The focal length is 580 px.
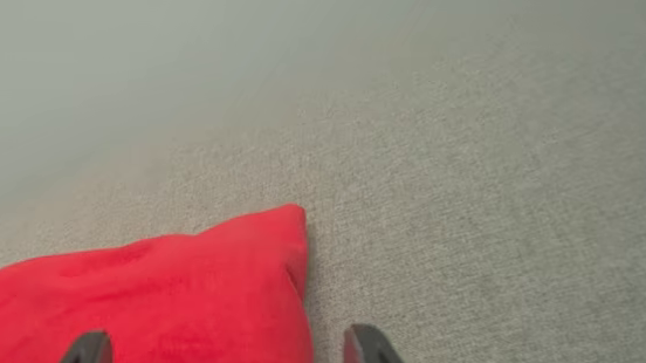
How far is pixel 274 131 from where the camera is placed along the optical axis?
357 mm

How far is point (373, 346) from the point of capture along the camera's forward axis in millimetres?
108

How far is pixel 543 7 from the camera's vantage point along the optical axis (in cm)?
33.7

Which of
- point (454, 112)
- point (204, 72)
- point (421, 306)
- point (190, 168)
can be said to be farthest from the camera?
point (204, 72)

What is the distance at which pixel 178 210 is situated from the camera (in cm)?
33.0

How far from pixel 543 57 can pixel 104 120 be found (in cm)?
62.9

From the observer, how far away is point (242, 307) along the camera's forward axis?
0.655 ft

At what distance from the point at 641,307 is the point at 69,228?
12.44 inches

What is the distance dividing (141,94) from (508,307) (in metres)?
0.664

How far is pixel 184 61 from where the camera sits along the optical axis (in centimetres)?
74.3

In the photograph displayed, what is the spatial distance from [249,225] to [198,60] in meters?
0.531

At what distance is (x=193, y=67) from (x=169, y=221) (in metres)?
0.461

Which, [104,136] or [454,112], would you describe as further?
[104,136]

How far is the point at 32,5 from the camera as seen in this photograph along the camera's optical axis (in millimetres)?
701

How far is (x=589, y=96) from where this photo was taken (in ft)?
0.841

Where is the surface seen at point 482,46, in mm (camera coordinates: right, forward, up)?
(80, 333, 67)

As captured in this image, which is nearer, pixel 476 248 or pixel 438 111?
pixel 476 248

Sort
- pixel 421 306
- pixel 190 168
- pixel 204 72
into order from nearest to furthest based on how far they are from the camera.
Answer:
pixel 421 306 < pixel 190 168 < pixel 204 72

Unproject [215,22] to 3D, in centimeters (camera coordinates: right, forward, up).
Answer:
(-12.9, 72.1, 18.6)

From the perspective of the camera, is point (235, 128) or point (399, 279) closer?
point (399, 279)

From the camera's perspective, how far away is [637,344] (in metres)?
0.163

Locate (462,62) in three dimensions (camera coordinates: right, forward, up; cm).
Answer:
(7.0, 33.0, 5.9)

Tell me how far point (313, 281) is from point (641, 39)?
16.6 centimetres
